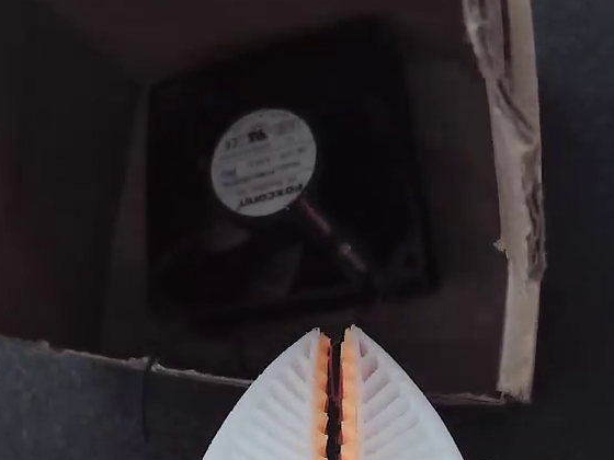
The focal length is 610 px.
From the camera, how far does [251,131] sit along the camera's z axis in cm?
20.3

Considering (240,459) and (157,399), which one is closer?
(240,459)

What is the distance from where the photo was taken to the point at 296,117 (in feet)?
0.654

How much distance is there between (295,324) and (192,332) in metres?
0.043

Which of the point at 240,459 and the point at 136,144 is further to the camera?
the point at 136,144

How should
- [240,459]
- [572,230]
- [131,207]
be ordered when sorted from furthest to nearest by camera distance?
[131,207] → [572,230] → [240,459]

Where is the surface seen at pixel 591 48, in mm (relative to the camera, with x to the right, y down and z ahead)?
(116, -76, 212)

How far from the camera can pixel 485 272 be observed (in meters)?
0.197

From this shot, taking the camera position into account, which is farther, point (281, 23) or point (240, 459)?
point (281, 23)

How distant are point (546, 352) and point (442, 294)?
42mm

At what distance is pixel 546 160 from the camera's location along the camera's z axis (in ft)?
0.667

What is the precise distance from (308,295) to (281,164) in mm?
43

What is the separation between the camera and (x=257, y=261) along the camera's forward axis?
0.204 m

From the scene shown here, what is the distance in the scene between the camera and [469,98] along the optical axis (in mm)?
221

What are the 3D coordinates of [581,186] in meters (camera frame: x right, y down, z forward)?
(0.098, -0.016, 0.196)

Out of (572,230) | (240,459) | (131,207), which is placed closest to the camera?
(240,459)

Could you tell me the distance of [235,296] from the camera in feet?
0.671

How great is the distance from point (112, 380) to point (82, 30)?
147 millimetres

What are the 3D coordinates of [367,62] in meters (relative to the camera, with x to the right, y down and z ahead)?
(0.022, -0.061, 0.210)

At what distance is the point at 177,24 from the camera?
0.224m

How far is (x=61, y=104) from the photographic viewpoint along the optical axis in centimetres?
22.1

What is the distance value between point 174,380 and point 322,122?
0.111m

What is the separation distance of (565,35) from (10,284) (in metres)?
0.239
